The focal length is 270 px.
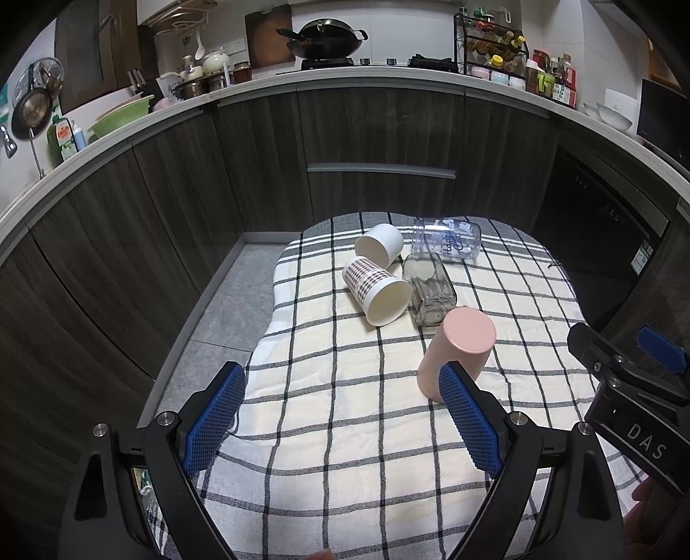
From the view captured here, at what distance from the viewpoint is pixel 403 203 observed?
3.410 ft

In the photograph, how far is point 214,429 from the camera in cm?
7.4

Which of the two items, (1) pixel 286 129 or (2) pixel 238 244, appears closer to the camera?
(1) pixel 286 129

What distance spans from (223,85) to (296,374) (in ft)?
5.09

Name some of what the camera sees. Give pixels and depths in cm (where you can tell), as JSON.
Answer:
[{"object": "checked cloth", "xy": [346, 387], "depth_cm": 31.1}, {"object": "patterned paper cup", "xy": [377, 293], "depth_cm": 32.9}, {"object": "square glass", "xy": [429, 293]}, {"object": "pink cup", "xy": [458, 350], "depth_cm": 22.4}, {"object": "wok", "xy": [324, 38]}, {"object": "grey floor", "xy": [231, 302], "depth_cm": 109.1}]

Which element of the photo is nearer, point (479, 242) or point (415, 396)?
point (415, 396)

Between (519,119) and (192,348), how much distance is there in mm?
1542

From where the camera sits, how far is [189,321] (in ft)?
3.04

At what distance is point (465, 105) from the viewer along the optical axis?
0.68 meters

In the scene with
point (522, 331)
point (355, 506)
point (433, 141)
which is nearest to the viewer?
point (355, 506)

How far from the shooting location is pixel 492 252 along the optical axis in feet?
1.55

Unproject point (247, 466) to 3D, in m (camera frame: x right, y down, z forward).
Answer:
(-0.103, 0.190, 0.229)

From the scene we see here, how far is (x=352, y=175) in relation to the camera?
0.99m

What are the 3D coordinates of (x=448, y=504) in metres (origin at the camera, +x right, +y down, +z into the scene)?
(0.113, 0.227, 0.198)

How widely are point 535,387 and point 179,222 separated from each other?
107.5 centimetres

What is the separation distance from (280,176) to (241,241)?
424mm

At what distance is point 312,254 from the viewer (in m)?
0.49

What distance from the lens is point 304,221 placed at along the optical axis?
119.0cm
